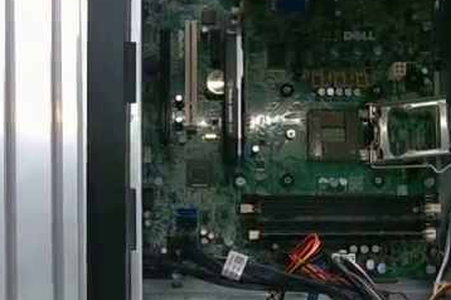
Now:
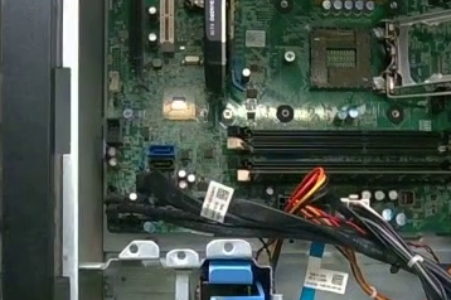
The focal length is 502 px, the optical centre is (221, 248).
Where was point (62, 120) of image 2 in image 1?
[130, 226]
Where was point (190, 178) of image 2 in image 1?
[210, 235]
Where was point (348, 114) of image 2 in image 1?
[339, 181]
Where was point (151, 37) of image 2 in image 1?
[178, 119]
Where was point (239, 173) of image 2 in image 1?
[251, 233]
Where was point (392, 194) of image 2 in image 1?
[374, 248]
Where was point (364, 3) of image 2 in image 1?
[352, 90]
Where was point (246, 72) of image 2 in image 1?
[255, 148]
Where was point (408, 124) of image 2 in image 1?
[388, 188]
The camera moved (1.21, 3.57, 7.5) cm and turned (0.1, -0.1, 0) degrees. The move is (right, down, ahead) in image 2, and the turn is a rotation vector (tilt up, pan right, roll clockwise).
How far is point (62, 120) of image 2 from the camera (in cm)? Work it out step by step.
Same point in image 1: (130, 226)
Lens distortion: small
Without the rotation = (130, 226) rotated by (-0.1, 0.1, 0) degrees = (131, 227)
Shift in y = 227 - 120 = 107 px
Pixels from centre = 227 - 248 = -21 px
Depth = (focal length × move down - pixels from centre × move ahead) / shift = (502 × 3.57 - (-21) × 7.5) / 107 = (1792.14 - (-157.5)) / 107 = 1949.64 / 107 = 18.2 cm
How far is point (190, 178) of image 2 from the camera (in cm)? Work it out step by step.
Same point in image 1: (210, 235)
Lens distortion: small
Without the rotation = (210, 235) rotated by (-0.1, 0.1, 0) degrees = (211, 236)
Shift in y = 236 - 178 = 58 px
Pixels from centre = 236 - 248 = -12 px
Depth = (focal length × move down - pixels from centre × move ahead) / shift = (502 × 3.57 - (-12) × 7.5) / 58 = (1792.14 - (-90)) / 58 = 1882.14 / 58 = 32.5 cm
